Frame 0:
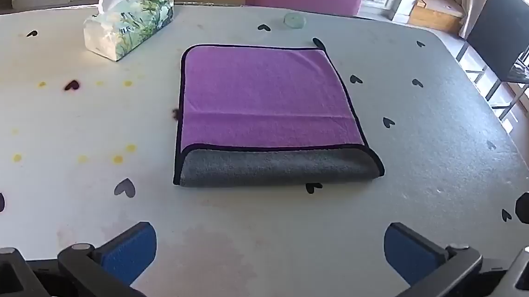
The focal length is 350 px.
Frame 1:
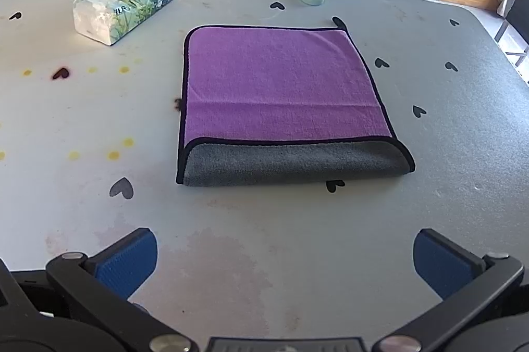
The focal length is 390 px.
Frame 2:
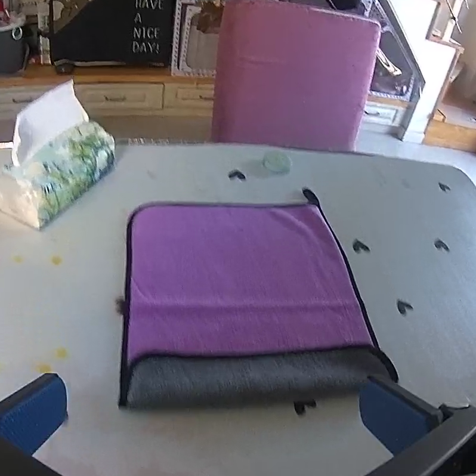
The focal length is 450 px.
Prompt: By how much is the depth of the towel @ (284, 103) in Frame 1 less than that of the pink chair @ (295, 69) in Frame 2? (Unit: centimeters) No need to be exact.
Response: 129 cm

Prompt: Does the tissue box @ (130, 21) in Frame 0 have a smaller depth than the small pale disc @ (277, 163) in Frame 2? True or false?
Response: true

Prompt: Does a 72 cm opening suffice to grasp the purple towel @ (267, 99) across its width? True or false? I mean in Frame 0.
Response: true

